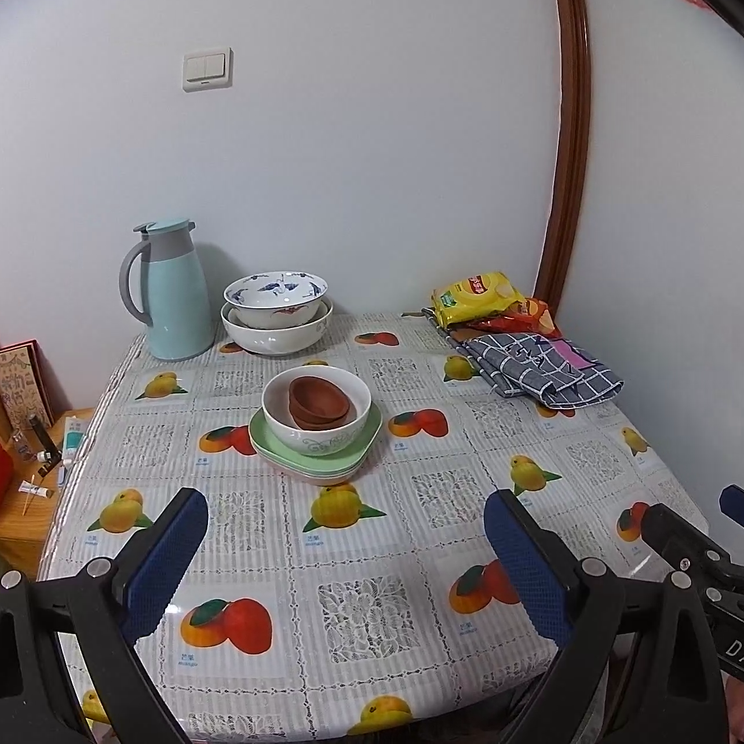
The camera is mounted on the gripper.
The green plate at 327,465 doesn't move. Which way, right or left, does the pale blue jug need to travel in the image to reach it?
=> right
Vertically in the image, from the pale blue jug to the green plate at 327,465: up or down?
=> down
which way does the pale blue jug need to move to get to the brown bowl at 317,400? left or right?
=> right
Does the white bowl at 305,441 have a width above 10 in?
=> nope
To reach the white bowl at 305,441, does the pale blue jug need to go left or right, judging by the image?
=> right
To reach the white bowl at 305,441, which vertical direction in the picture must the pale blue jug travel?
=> down
